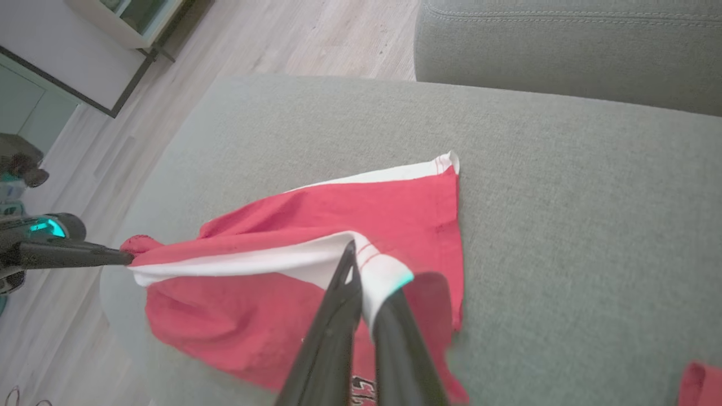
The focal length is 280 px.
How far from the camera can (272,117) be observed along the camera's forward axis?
1.303 feet

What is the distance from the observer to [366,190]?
0.867ft

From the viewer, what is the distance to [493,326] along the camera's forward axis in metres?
0.189

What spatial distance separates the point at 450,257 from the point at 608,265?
3.92 inches

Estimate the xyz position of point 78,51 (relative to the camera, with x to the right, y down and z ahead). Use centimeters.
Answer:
(-164.9, -101.9, 151.4)

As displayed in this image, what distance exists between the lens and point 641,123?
0.210m

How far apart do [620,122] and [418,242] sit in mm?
191

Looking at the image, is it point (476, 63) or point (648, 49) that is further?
point (476, 63)

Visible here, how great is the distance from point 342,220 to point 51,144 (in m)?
3.304

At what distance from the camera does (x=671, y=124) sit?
202mm

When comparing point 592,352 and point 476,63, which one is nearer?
point 592,352

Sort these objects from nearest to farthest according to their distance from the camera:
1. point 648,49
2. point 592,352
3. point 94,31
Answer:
point 592,352, point 648,49, point 94,31

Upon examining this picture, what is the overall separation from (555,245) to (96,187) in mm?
2177

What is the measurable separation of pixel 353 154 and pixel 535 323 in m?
0.223

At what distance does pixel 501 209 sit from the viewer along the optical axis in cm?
21.6

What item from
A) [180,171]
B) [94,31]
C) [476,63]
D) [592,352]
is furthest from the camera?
[94,31]

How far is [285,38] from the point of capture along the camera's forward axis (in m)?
1.180

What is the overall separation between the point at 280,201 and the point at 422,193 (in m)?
0.143

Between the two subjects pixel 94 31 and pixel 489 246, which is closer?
pixel 489 246

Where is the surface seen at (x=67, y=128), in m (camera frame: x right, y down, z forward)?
(-2.414, -0.795, 2.162)

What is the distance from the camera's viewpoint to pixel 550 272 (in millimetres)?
187

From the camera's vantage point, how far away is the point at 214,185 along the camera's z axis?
395 millimetres

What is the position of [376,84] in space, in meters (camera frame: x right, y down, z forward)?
(0.019, -0.179, 0.353)
